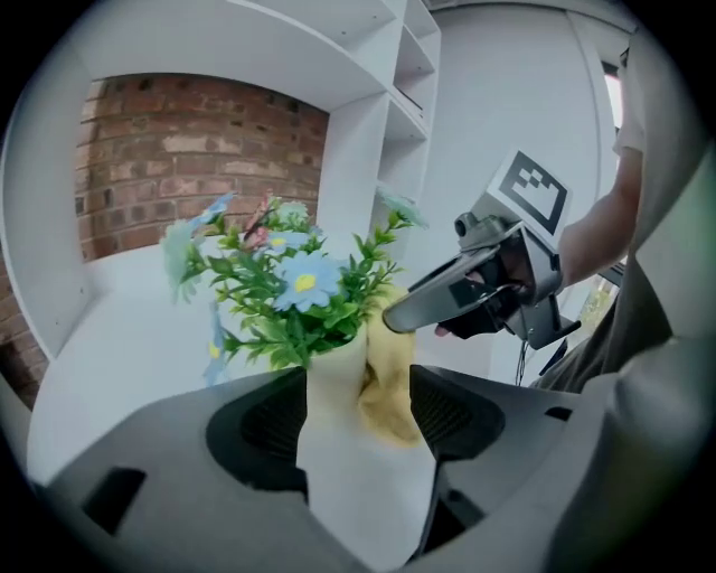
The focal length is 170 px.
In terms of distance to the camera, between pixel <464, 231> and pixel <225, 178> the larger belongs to pixel <225, 178>.
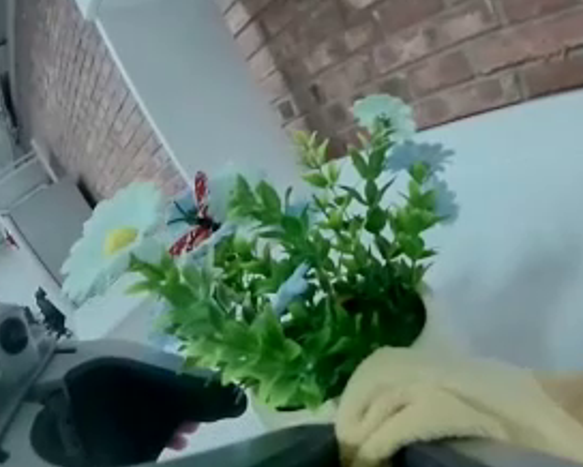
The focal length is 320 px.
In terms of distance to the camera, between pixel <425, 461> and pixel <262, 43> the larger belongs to pixel <262, 43>.
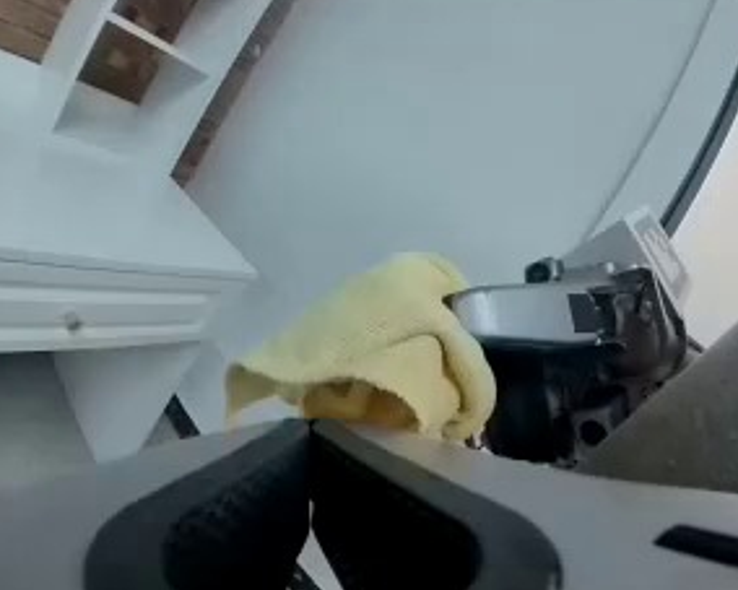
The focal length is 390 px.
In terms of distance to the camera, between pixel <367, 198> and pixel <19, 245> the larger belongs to pixel <367, 198>.
